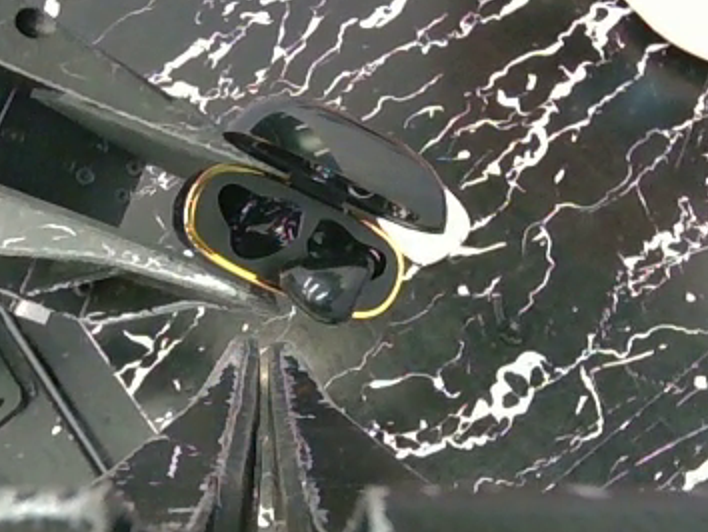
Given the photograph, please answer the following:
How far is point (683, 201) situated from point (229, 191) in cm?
38.7

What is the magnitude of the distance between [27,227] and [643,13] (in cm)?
44.6

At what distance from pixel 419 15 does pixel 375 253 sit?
1.339 ft

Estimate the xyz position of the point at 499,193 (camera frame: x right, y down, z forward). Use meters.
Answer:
(0.088, -0.045, 0.497)

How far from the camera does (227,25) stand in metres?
0.558

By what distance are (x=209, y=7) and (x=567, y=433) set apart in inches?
14.90

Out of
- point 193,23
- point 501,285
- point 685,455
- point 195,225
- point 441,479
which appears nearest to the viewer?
point 441,479

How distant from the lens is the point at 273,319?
0.480 metres

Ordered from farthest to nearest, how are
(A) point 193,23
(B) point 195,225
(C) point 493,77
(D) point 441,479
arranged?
(A) point 193,23, (C) point 493,77, (B) point 195,225, (D) point 441,479

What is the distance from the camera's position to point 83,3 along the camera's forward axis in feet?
1.894

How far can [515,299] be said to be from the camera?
473mm

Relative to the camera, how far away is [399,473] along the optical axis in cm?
8.5

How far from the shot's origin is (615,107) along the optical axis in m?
0.510

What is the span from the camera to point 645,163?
0.496m

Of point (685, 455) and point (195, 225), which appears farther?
point (685, 455)

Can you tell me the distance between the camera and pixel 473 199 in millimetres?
496

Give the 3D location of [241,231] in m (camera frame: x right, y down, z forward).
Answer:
(-0.025, -0.008, 0.170)

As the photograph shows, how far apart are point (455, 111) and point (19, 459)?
0.352 metres

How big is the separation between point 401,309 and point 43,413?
9.04 inches

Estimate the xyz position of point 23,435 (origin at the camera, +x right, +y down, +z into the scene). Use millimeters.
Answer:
(-204, 105, 465)

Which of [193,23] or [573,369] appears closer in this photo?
[573,369]

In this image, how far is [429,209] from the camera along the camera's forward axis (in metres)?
0.167

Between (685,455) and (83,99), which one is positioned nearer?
(83,99)
